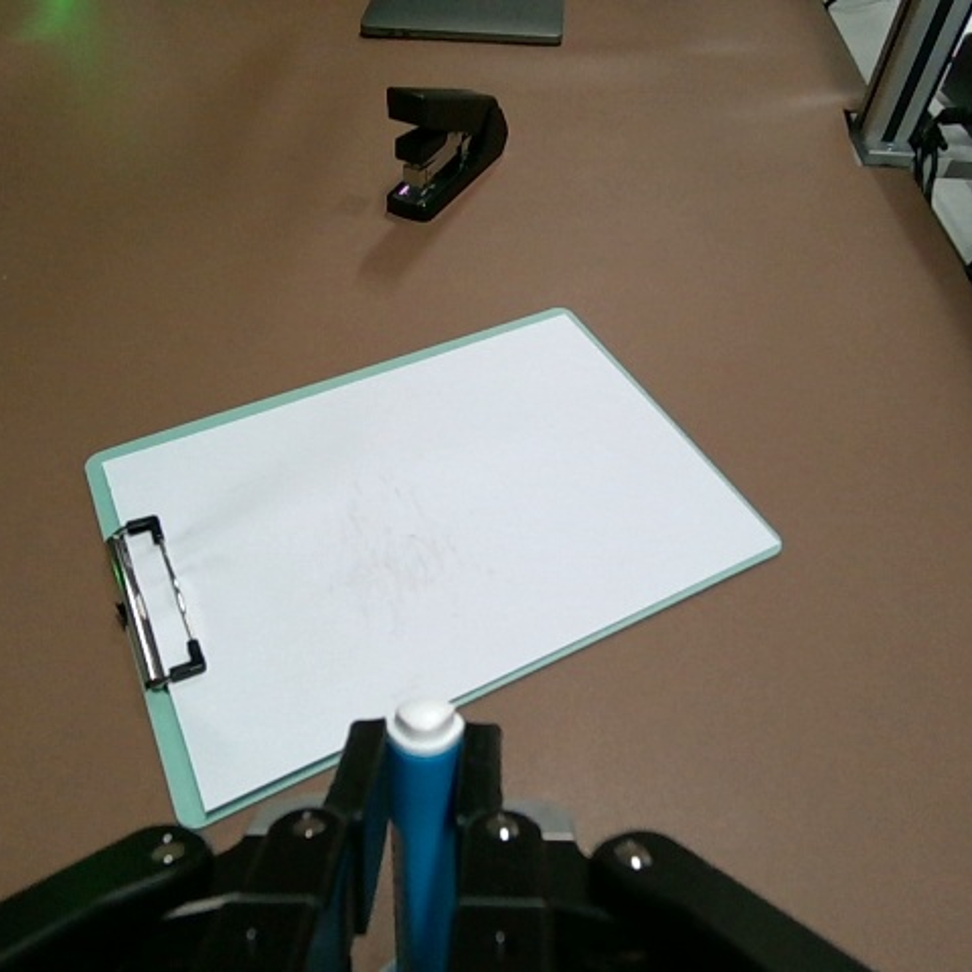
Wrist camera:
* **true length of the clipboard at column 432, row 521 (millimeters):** 308
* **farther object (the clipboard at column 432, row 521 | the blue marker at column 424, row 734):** clipboard
